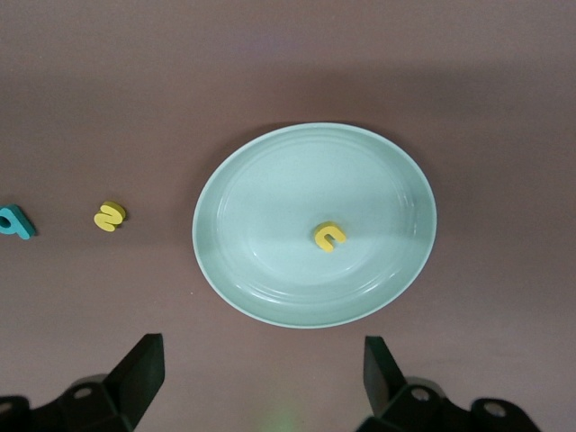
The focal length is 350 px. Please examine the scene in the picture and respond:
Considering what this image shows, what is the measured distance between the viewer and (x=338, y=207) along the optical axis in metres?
0.293

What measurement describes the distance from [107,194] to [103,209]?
1.2cm

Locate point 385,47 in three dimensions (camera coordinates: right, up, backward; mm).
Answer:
(65, 116, -236)

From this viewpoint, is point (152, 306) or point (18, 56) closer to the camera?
point (18, 56)

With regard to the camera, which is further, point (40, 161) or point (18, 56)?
point (40, 161)

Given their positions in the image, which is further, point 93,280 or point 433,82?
point 93,280

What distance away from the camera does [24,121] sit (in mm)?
254

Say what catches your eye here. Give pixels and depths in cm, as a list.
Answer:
- green plate [271, 188]: 28.1 cm

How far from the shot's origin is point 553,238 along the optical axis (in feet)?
1.056

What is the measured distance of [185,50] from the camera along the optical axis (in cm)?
23.4

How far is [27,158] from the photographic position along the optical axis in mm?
269

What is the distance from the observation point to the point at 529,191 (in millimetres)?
296

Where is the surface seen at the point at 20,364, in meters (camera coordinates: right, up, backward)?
(-0.306, -0.167, -0.391)

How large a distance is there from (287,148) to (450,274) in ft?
0.681

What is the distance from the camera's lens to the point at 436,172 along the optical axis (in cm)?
28.5

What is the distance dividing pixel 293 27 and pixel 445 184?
0.172m

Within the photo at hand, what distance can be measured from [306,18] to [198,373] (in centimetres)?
38.3

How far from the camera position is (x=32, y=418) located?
0.101 m
